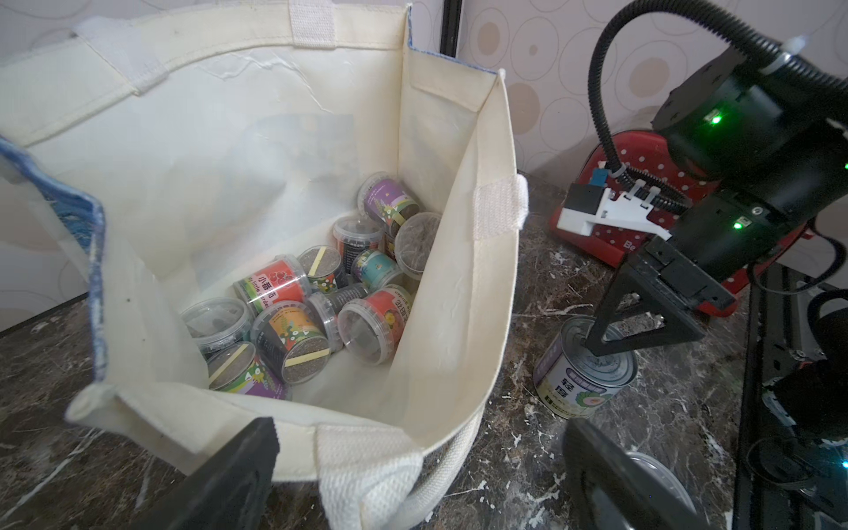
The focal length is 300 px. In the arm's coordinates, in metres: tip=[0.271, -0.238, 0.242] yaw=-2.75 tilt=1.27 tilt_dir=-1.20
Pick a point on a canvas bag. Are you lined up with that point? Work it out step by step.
Canvas bag: at (198, 131)
Where the gripper would land, going straight down: (417, 454)
Offset right in the picture ~ -0.179 m
Offset up in the picture ~ 0.210 m
Picture right, in the arm's axes = (cos(yaw), sin(yaw)) = (cos(-2.75), sin(-2.75)) = (-0.924, -0.382)
Picture up, in the arm's axes = (-sin(yaw), cos(yaw)) = (0.382, -0.924)
Move = offset right * picture right + offset up * picture up = -0.179 * (-0.924, -0.382) + 0.210 * (0.382, -0.924) = (0.246, -0.126) m
Target = tip + move = (0.271, -0.238) + (0.246, -0.126) = (0.517, -0.364) m
Length of the move = sqrt(0.246**2 + (-0.126)**2) = 0.276 m
Lined up (within 0.02 m)? 0.276 >= 0.02, so no
